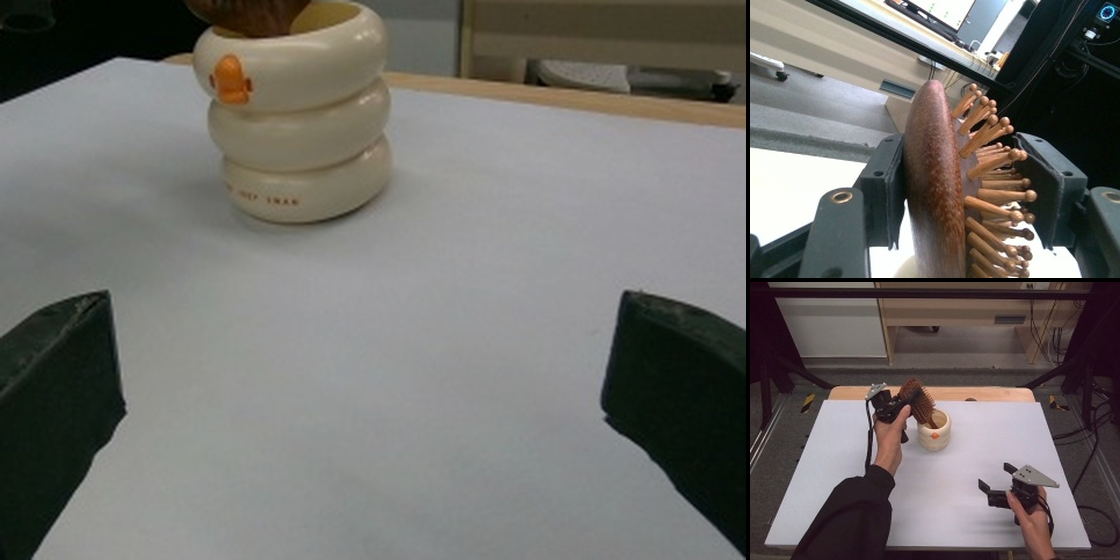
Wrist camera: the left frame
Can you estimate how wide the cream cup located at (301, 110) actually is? roughly 9.8 centimetres
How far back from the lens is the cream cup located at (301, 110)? roughly 25.6 centimetres
